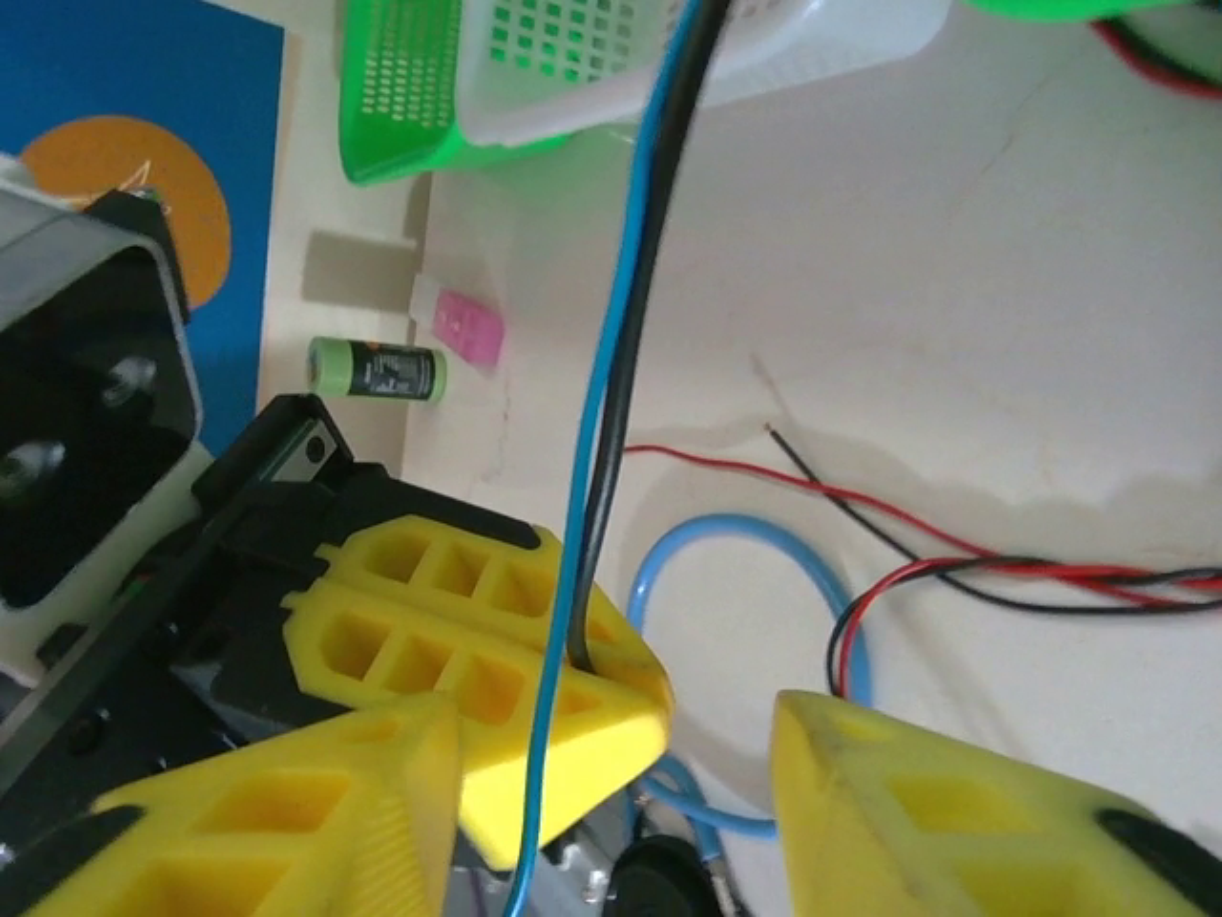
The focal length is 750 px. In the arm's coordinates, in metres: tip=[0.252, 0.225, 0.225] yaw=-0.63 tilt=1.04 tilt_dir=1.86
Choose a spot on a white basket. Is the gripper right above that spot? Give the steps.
White basket: pixel (548, 67)
Going straight down, the gripper lands at: (1191, 609)
Offset right in the picture ≈ -0.259 m
Offset up in the picture ≈ 0.273 m
Picture right, in the arm's axes = (cos(yaw), sin(yaw)) = (cos(-0.63), sin(-0.63)) = (0.808, -0.589)
Picture up, in the arm's axes = (-sin(yaw), cos(yaw)) = (0.589, 0.808)
Move = offset right · picture right + offset up · picture up = -0.259 · (0.808, -0.589) + 0.273 · (0.589, 0.808) = (-0.048, 0.373) m
Target = tip + move = (0.252, 0.225) + (-0.048, 0.373) = (0.204, 0.598) m
Distance to move = √((-0.048)² + 0.373²) = 0.376 m
Lined up (within 0.02 m)? 0.376 ≥ 0.02, so no
